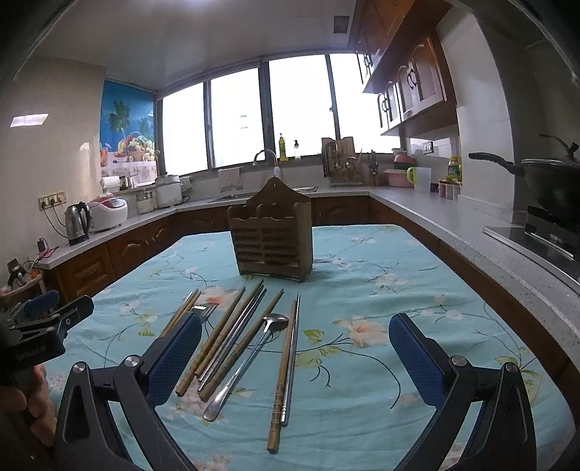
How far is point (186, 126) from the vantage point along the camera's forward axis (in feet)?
6.573

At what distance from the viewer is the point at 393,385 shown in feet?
0.546

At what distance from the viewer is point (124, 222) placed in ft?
4.104

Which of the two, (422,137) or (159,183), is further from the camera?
(159,183)

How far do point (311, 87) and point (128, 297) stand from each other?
7.393ft

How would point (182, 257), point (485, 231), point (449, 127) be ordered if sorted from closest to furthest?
point (485, 231), point (182, 257), point (449, 127)

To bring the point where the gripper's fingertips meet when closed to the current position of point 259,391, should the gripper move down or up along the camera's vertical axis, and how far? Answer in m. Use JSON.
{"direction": "down", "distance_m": 0.101}

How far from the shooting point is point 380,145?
6.078ft

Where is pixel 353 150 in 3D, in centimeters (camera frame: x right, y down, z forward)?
(48.2, -80.0, 165.4)

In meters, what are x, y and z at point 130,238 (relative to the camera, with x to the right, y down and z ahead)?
(-0.998, -0.064, 1.088)

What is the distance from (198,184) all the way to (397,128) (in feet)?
6.163

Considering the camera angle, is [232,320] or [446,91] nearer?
[232,320]

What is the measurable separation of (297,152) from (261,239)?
172.3 cm

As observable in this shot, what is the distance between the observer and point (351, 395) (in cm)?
16.7

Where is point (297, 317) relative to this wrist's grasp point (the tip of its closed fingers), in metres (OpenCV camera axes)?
(0.003, 0.057, 0.167)

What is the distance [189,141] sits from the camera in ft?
6.752

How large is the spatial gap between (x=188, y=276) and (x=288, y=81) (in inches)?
86.09

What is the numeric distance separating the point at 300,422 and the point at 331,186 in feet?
5.886

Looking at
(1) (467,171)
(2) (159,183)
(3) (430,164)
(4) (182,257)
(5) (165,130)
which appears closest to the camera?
(4) (182,257)

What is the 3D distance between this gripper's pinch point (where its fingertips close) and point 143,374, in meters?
0.092

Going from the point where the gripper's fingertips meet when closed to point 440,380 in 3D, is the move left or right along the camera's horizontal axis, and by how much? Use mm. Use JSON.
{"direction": "right", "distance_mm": 48}

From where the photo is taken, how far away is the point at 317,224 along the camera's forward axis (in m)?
1.449

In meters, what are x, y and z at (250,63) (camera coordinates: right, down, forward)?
(-0.460, -1.937, 1.698)

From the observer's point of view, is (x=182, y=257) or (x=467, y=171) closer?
(x=182, y=257)

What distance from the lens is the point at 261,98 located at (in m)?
1.849

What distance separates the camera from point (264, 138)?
1.984 metres

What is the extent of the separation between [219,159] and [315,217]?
1.350m
